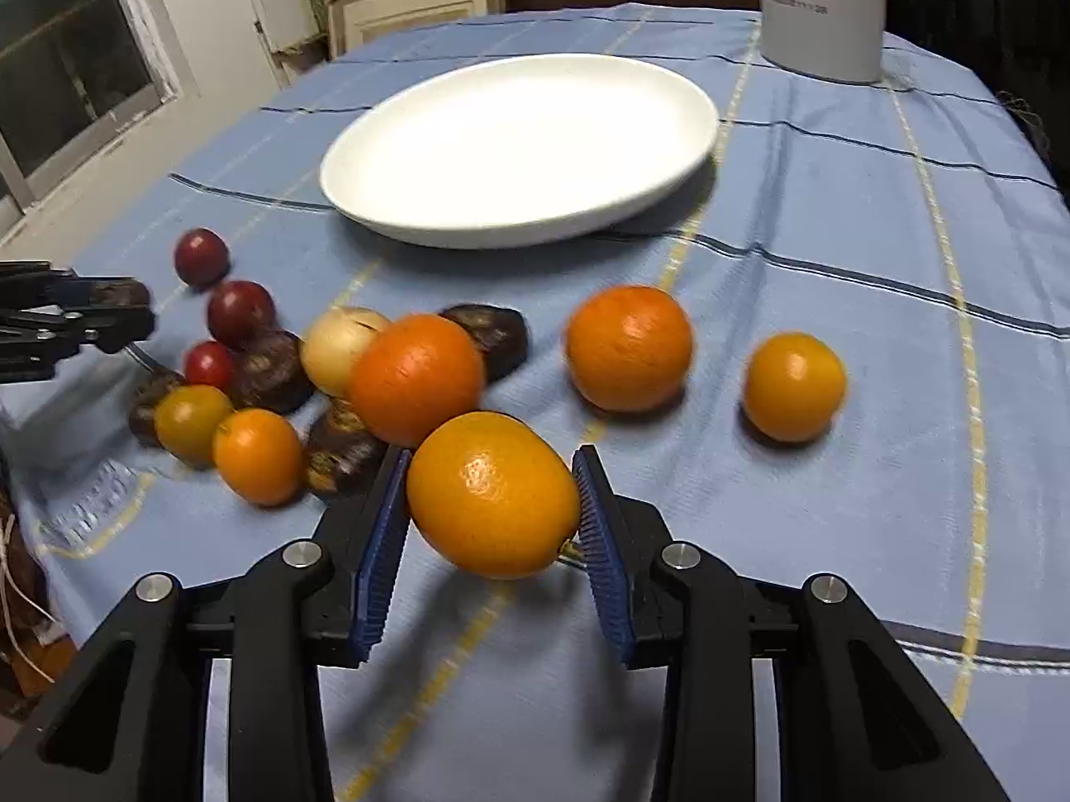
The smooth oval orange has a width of 3.8cm.
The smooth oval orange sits 9.9cm from the camera.
